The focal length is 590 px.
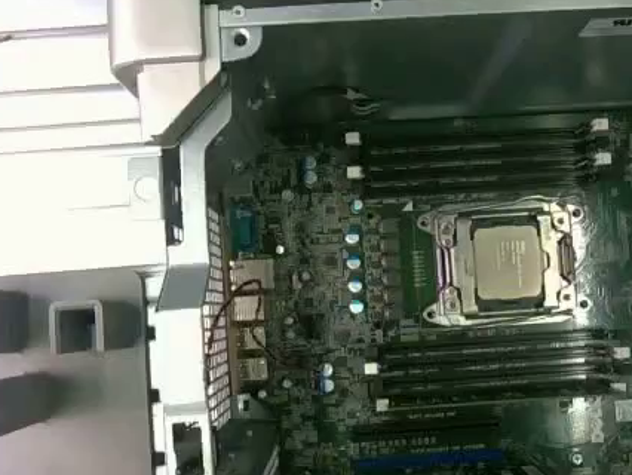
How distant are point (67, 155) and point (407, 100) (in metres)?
0.218

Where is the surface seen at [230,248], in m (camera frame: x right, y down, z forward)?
(-0.049, 0.007, 0.345)

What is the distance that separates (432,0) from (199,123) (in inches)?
3.84

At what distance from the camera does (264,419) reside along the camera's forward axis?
0.340m

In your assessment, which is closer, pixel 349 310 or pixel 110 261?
pixel 349 310

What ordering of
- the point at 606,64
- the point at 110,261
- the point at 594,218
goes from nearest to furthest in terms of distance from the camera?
the point at 606,64
the point at 594,218
the point at 110,261

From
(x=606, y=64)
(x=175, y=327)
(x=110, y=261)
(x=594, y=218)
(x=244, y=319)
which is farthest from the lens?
(x=110, y=261)

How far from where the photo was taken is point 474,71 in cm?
29.2

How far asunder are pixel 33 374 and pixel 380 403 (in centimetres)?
21.2

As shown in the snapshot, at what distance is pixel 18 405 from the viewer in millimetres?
337

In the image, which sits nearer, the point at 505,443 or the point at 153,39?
the point at 153,39

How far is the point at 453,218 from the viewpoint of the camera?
355mm

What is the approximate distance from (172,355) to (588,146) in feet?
0.900

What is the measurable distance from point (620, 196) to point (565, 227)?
1.61 inches

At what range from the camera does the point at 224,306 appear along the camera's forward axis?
31.4 centimetres

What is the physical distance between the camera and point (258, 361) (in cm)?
33.8

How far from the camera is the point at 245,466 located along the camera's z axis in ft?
0.838

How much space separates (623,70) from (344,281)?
188mm

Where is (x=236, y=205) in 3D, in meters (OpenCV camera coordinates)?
(-0.047, -0.018, 0.357)

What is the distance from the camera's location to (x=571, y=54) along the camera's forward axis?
26.9 centimetres

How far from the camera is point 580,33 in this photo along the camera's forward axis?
0.791ft

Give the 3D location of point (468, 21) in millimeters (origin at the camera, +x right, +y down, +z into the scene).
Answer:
(57, -81, 224)

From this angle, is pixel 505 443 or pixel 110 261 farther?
pixel 110 261
